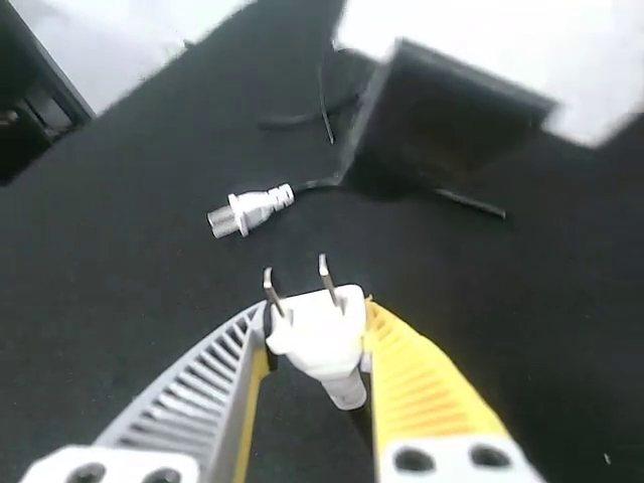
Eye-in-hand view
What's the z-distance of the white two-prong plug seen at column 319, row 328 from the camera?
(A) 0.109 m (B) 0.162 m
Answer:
(A)
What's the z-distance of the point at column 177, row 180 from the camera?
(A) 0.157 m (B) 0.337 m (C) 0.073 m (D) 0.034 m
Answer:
(B)
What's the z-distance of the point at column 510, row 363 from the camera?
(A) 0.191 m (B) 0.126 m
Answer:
(A)
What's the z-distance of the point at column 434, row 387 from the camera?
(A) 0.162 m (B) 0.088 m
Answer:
(B)
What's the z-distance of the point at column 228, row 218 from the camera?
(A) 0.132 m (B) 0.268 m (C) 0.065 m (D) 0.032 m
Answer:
(B)
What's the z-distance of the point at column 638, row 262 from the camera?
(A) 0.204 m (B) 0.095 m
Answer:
(A)
